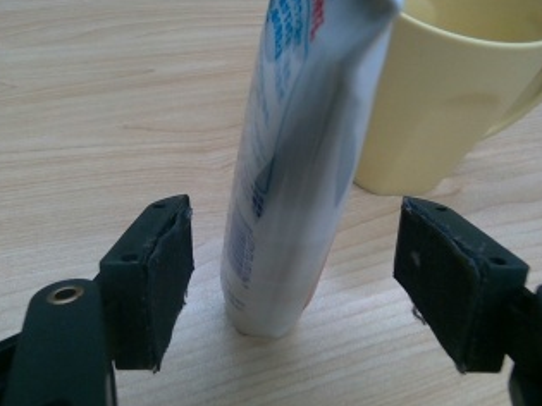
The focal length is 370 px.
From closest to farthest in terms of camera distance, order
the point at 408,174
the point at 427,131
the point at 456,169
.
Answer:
the point at 427,131 < the point at 408,174 < the point at 456,169

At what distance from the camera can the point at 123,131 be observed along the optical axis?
22.9 cm

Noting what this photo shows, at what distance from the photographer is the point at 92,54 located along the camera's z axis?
0.273m

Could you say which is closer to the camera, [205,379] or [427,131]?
[205,379]

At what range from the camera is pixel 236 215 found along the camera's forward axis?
0.108m

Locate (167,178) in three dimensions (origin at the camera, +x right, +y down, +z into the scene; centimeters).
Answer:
(-5.9, -1.4, 21.1)

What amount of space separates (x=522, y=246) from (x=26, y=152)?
11.28 inches

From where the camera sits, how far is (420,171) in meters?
0.200

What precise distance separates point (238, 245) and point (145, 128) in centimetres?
15.1

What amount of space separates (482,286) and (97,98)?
248mm

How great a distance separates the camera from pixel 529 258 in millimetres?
205

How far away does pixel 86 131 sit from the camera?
0.740 feet

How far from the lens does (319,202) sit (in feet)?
0.297

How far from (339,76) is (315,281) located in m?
0.076

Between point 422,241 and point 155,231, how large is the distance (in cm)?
6.3

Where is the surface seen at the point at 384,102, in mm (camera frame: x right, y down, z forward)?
(51, -46, 170)

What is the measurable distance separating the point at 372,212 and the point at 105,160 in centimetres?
15.7

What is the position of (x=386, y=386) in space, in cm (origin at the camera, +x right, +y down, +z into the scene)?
(4.9, 7.7, 15.8)

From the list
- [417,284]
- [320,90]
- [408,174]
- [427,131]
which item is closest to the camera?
[320,90]

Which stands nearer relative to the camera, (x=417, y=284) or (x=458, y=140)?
(x=417, y=284)

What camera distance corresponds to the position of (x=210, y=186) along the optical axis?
8.30 inches

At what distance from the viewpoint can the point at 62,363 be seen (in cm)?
5.1

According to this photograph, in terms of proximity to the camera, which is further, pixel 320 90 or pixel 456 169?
pixel 456 169
